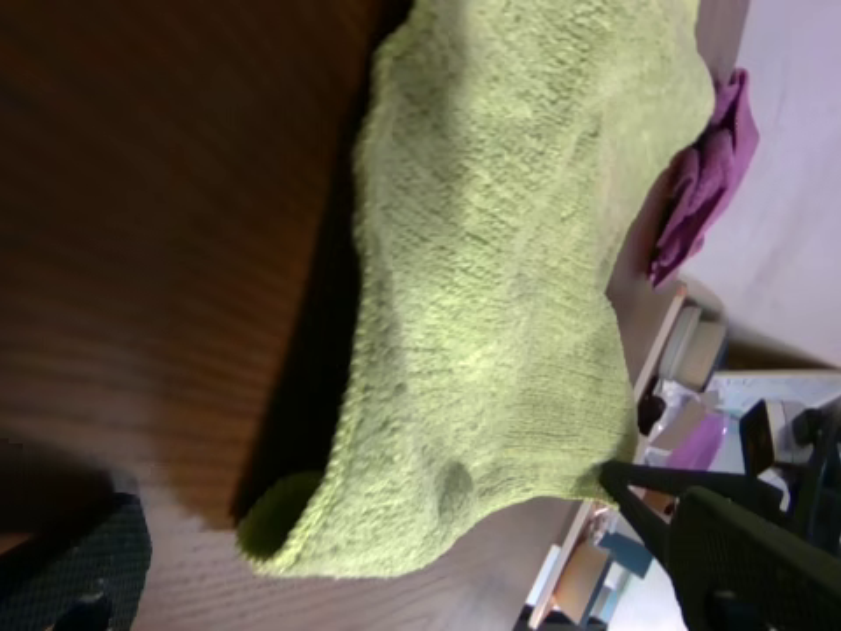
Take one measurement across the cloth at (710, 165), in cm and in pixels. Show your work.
True span ≈ 17.7 cm
Endpoints: (650, 276), (747, 98)
Apparent span = √((747 - 650)² + (276 - 98)²) = 203 px
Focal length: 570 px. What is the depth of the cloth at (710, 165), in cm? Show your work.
Depth = focal length · true span / apparent span = 570 · 17.7 / 203 = 49.7 cm
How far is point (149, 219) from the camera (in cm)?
8.1
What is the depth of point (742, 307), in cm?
118.5
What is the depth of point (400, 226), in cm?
12.9
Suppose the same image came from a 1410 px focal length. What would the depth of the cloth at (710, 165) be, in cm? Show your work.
Depth = focal length · true span / apparent span = 1410 · 17.7 / 203 = 122.9 cm
